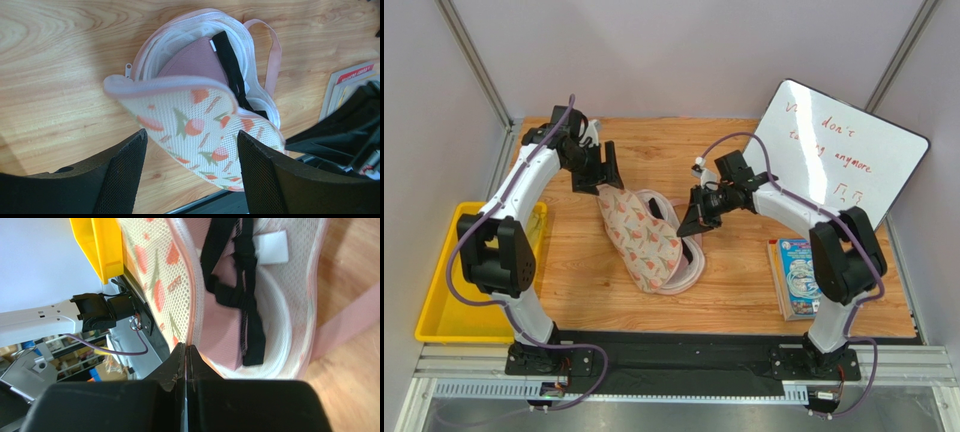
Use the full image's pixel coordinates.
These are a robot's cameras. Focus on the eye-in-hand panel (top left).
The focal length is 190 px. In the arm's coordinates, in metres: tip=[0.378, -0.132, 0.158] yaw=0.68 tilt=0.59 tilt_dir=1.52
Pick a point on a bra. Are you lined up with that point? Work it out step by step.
Bra: at (196, 60)
Going straight down, the gripper lands at: (150, 81)
Error right in the picture ≈ 0.060 m
Error up in the picture ≈ 0.028 m
Picture right, in the arm's axes = (cos(yaw), sin(yaw)) = (cos(0.68), sin(0.68)) = (0.778, 0.629)
Picture up, in the arm's axes = (-sin(yaw), cos(yaw)) = (-0.629, 0.778)
Move = error right · picture right + error up · picture up = 0.060 · (0.778, 0.629) + 0.028 · (-0.629, 0.778) = (0.029, 0.060) m
New position = tip + move = (0.378, -0.132) + (0.029, 0.060) = (0.407, -0.072) m
Length of the move = √(0.029² + 0.060²) = 0.067 m
Lined up (within 0.02 m)? 0.067 ≥ 0.02, so no
